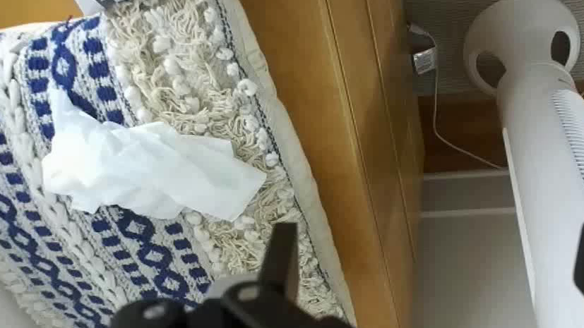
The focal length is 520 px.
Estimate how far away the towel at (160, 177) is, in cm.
45.9
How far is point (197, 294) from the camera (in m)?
0.582
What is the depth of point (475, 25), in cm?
126.8
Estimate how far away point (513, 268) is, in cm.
109.8
